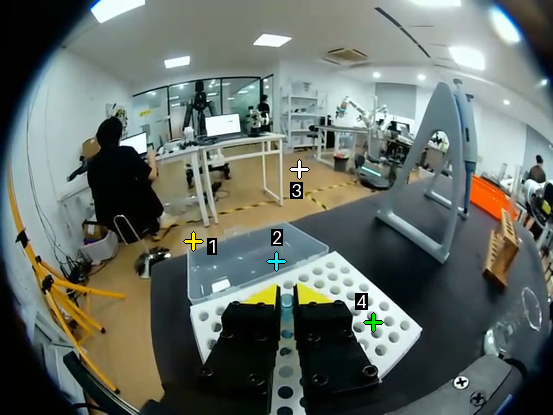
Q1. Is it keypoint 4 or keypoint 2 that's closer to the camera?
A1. keypoint 4

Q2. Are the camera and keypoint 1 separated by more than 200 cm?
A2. nope

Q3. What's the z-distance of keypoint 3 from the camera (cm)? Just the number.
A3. 312.9

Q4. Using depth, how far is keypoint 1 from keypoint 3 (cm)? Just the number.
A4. 222.9

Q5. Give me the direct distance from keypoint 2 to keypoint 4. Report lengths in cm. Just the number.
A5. 13.9

